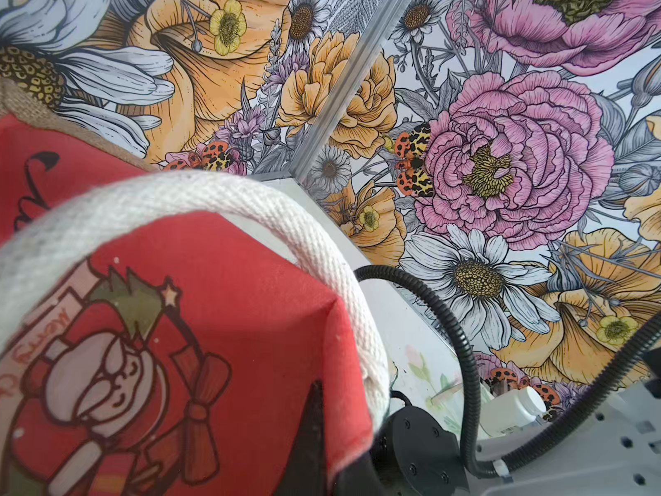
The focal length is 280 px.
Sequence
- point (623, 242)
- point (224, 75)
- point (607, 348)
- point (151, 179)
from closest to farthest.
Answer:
1. point (151, 179)
2. point (224, 75)
3. point (623, 242)
4. point (607, 348)

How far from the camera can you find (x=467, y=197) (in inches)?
24.47

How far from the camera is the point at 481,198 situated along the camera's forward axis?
608 millimetres

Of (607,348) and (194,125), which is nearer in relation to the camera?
(194,125)

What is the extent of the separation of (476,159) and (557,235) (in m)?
0.215

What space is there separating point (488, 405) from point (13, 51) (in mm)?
797

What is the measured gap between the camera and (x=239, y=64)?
43.0 centimetres

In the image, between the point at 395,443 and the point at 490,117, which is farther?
the point at 490,117

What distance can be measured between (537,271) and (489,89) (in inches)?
14.51

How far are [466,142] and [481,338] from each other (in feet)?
1.445

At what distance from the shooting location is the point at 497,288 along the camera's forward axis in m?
0.644

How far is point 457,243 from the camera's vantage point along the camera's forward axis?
65.8 cm

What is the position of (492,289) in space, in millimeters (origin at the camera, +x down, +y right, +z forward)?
(89, 376, 649)

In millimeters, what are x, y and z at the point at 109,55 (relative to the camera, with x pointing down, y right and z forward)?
(-200, -244, 302)

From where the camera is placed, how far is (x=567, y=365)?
24.33 inches

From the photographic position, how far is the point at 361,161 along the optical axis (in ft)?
2.355

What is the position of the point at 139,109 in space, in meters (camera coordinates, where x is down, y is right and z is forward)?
(-0.174, -0.256, 0.368)

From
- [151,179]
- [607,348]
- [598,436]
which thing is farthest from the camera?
[607,348]

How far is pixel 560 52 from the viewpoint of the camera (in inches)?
19.11

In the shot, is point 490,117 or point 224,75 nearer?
point 224,75

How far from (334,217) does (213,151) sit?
37.3 cm

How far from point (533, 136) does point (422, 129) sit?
213 millimetres

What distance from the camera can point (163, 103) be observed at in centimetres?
38.6
